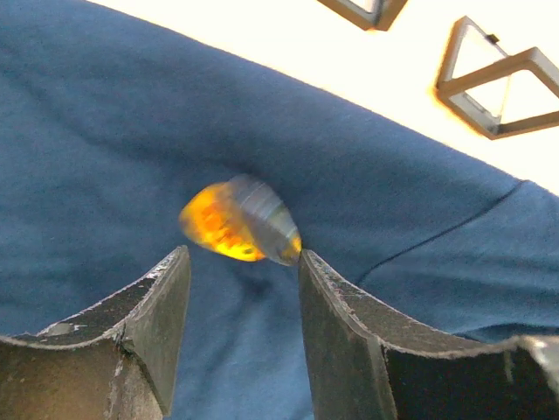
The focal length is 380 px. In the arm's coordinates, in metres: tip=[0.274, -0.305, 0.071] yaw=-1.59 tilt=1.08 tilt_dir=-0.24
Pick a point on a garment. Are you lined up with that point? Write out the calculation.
Garment: at (61, 117)
Going straight down, the gripper lands at: (206, 259)
Offset right in the image ≈ -0.073 m
Offset up in the image ≈ 0.063 m
Image right, in the arm's axes = (cos(yaw), sin(yaw)) = (cos(-1.59), sin(-1.59)) = (-0.019, -1.000)
Image up, in the arm's axes = (-sin(yaw), cos(yaw)) = (1.000, -0.019)
Move = offset right * image right + offset up * image up = -0.073 * (-0.019, -1.000) + 0.063 * (1.000, -0.019) = (0.064, 0.072) m
Target = tip + move = (0.274, -0.305) + (0.064, 0.072) = (0.338, -0.233) m
Length of the move = sqrt(0.064^2 + 0.072^2) = 0.096 m
Lined up (within 0.02 m)? 0.096 >= 0.02, so no
